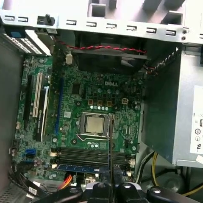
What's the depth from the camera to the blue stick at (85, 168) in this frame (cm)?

~31.3 centimetres

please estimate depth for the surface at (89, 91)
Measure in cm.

~33.6 centimetres

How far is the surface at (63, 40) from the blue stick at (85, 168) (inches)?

~8.9 inches

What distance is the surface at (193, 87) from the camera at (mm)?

~196 millimetres

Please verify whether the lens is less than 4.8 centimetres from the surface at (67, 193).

no

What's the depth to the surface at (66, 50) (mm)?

~296 millimetres

